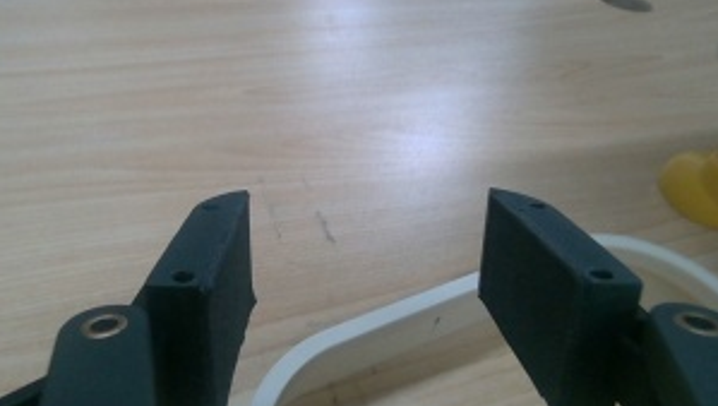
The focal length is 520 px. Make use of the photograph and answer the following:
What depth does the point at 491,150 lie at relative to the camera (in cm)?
29.3

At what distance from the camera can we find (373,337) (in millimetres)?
170

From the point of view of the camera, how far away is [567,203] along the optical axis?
26.7 centimetres

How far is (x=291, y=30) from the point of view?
0.374 metres

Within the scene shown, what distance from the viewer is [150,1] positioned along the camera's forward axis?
1.261 feet

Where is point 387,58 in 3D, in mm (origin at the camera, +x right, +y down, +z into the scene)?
(19, -99, 360)

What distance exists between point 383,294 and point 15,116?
21.0 cm

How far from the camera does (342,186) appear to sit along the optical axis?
251mm

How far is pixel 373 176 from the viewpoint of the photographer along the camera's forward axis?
26.0 centimetres

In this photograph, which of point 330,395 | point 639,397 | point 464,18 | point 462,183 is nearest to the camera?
point 639,397

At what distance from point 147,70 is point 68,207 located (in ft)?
0.407

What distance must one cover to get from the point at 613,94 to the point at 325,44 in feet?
0.645

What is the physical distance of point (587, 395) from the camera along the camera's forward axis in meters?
0.078

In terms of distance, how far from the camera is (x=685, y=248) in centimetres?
25.3

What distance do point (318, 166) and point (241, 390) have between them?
0.123 m

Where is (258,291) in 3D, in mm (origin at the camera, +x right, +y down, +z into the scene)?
(-39, 34, 197)

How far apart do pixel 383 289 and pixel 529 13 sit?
34.6cm

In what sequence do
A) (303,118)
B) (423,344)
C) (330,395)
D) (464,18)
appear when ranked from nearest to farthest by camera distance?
(330,395), (423,344), (303,118), (464,18)

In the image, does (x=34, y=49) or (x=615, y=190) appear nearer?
(x=615, y=190)

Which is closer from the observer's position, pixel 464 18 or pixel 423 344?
pixel 423 344

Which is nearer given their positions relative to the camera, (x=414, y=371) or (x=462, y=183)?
(x=414, y=371)

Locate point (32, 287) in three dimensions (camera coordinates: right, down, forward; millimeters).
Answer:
(-121, 31, 183)

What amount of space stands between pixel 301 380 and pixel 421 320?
4.5 cm
